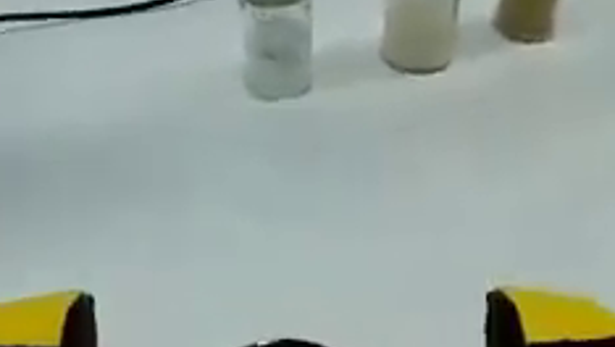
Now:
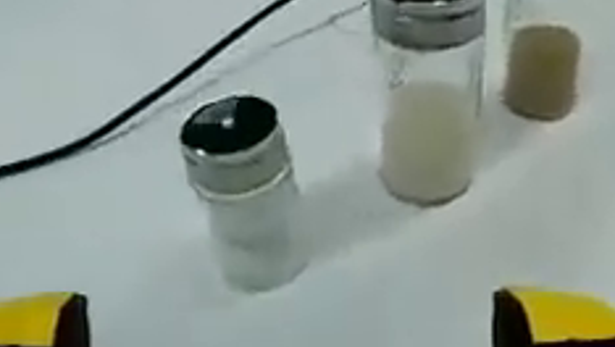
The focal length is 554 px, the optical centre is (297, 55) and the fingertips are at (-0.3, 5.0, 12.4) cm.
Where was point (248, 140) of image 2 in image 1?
out of view
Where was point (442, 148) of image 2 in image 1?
[427, 26]
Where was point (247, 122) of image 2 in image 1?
out of view
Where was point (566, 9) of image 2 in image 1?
out of view
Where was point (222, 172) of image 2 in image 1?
out of view
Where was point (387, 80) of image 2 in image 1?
out of view
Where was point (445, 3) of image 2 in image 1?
out of view
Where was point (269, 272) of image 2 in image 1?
[282, 82]
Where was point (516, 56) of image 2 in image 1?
out of view
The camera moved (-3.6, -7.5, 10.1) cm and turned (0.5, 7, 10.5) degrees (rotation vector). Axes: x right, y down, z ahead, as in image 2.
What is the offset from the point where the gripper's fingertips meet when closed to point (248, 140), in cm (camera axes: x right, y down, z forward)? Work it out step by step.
Same point in image 1: out of view, so can't triangulate
Depth by eye: about 21.7 cm
Right of the camera = (x - centre x) * depth / focal length = (248 - 297) * 21.7 / 554 = -1.9 cm
Down from the camera = (y - centre y) * depth / focal length = (140 - 55) * 21.7 / 554 = 3.3 cm
Offset = (right, down, depth) - fingertips = (-1.9, 3.3, 21.7) - (-0.3, 5.0, 12.4) = (-1.6, -1.7, 9.3) cm
Would the fingertips close on that exact spot? no
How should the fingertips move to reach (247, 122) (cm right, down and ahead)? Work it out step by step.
Same point in image 1: out of view, so can't triangulate
Depth by eye: about 22.6 cm
Right of the camera = (x - centre x) * depth / focal length = (247 - 297) * 22.6 / 554 = -2.0 cm
Down from the camera = (y - centre y) * depth / focal length = (122 - 55) * 22.6 / 554 = 2.7 cm
Offset = (right, down, depth) - fingertips = (-2.0, 2.7, 22.6) - (-0.3, 5.0, 12.4) = (-1.7, -2.3, 10.2) cm
Would the fingertips close on that exact spot? no
